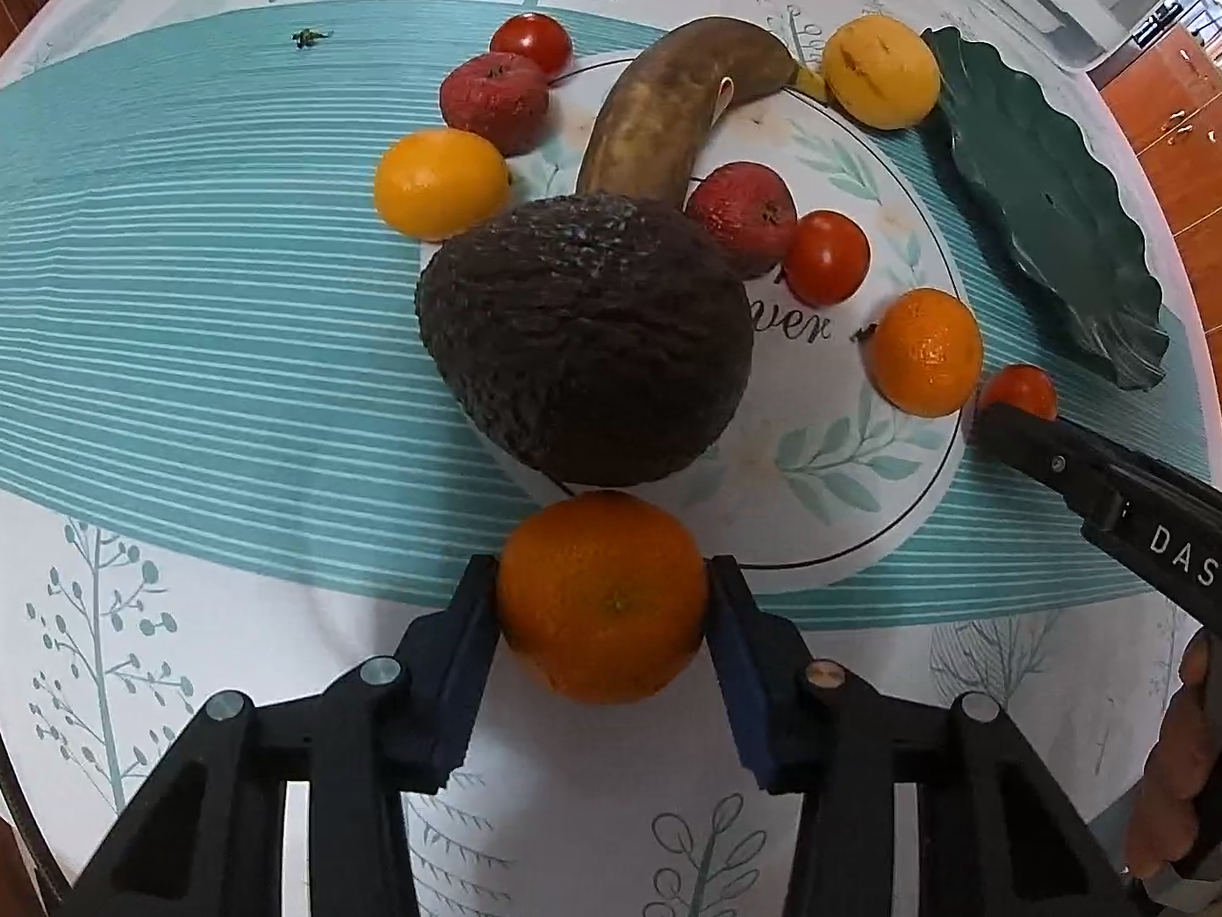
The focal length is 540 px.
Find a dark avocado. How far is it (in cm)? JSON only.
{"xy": [590, 328], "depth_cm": 8.4}
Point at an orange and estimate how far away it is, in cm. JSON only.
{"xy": [600, 590], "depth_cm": 9.8}
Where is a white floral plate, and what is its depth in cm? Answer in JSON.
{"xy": [819, 475], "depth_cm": 15.0}
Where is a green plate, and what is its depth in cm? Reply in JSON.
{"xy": [1009, 146], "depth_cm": 21.1}
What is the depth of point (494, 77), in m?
0.130
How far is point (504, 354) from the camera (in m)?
0.089
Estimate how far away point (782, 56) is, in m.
0.163
